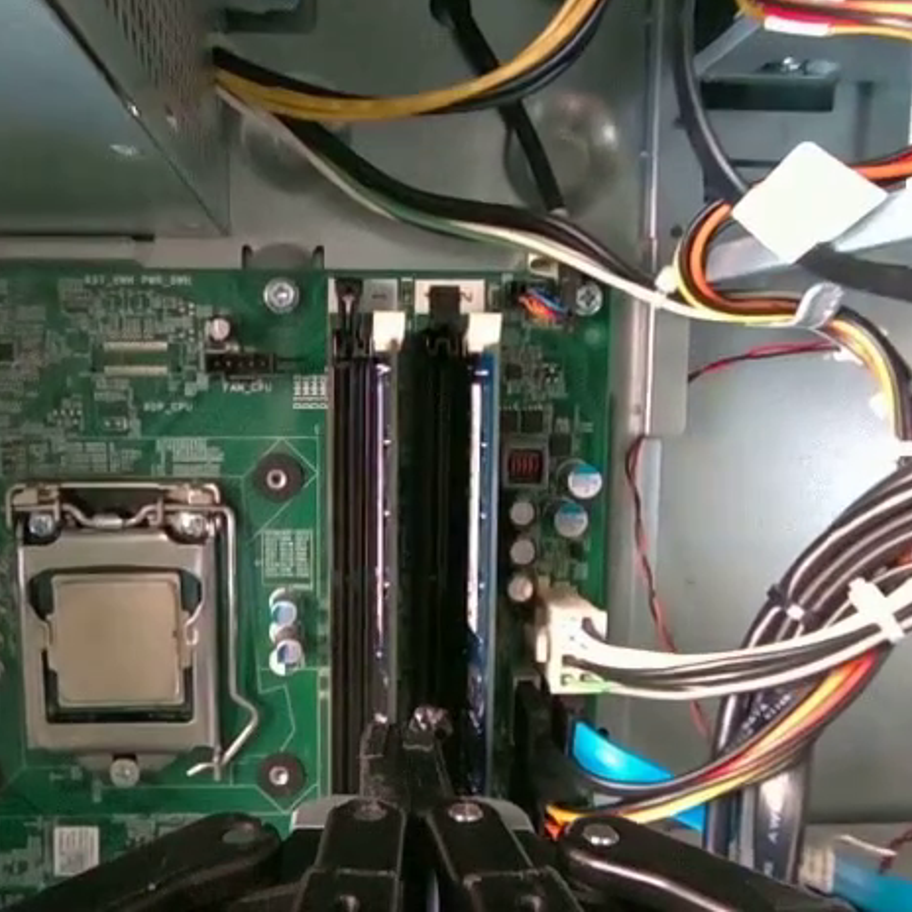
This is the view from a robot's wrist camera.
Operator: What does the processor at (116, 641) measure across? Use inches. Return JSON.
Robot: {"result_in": 1.3}
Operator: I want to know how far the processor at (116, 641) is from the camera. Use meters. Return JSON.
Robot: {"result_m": 0.185}
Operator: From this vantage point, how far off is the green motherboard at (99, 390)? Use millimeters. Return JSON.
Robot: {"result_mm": 185}
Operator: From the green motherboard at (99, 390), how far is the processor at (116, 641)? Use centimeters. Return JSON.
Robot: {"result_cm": 6.0}
